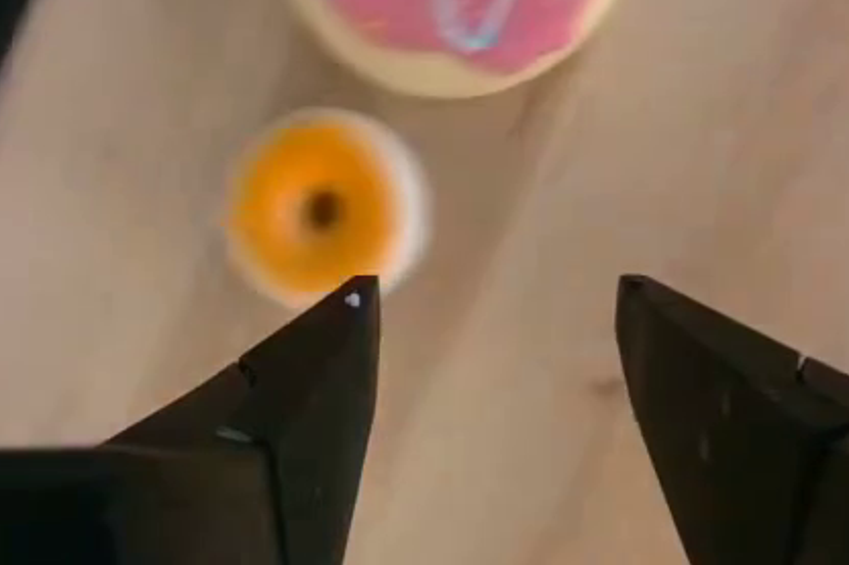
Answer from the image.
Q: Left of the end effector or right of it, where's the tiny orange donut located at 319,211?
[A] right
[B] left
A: [B]
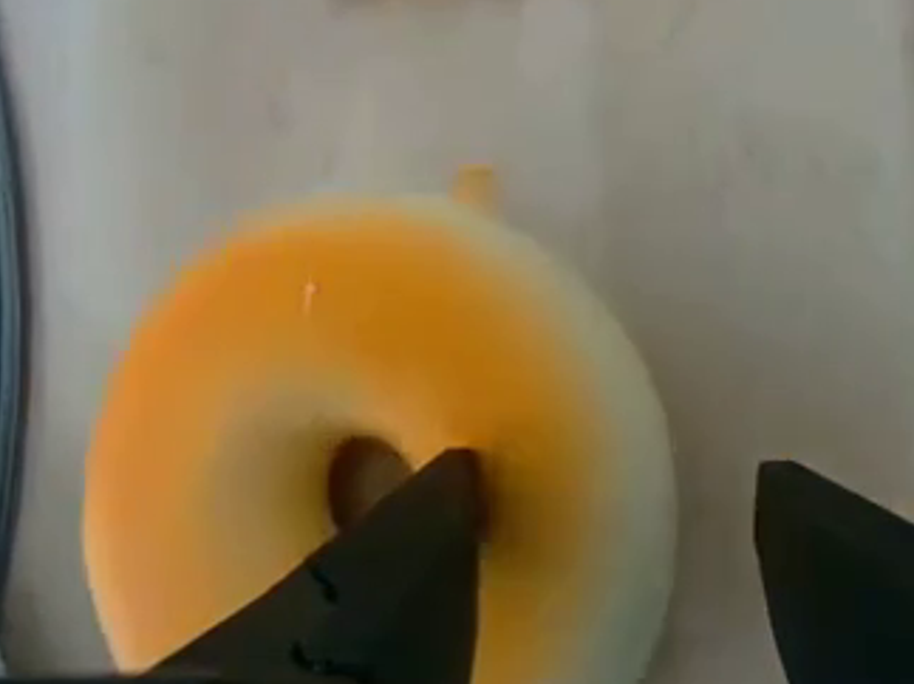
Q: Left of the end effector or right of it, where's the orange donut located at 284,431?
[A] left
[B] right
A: [A]
